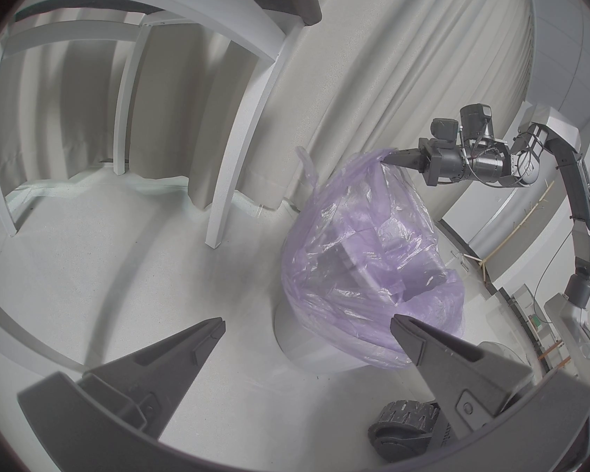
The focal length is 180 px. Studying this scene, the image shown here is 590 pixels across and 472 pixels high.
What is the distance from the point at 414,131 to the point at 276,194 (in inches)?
27.77

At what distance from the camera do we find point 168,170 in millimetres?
401

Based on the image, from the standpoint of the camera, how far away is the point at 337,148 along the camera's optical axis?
483mm

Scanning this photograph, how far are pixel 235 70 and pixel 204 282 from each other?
1.259ft

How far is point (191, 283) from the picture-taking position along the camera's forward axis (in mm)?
301

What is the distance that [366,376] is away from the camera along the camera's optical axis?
0.30m

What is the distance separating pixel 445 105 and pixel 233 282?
43.11 inches

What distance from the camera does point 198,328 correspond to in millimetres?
78

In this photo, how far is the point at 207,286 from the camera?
313 millimetres

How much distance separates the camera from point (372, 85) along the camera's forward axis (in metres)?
0.36

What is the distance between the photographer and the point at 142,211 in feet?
1.14

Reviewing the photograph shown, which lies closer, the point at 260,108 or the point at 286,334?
the point at 260,108

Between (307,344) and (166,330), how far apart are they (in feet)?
0.70

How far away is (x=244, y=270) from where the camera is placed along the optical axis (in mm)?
378

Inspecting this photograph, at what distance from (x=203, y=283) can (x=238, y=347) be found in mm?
131

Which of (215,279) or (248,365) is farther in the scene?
(215,279)

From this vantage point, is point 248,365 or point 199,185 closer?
point 248,365

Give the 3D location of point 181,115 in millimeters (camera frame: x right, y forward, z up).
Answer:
(-267, 329, 275)

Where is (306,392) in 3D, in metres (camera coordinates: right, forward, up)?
(0.016, 0.246, -0.261)

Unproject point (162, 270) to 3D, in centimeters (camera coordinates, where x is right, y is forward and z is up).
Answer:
(-24.4, 28.8, -6.5)

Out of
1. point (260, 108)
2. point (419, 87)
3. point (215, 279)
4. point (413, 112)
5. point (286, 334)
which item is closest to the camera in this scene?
point (260, 108)

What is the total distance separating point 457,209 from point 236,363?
364.4cm

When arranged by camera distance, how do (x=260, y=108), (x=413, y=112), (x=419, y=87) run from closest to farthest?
(x=260, y=108)
(x=419, y=87)
(x=413, y=112)
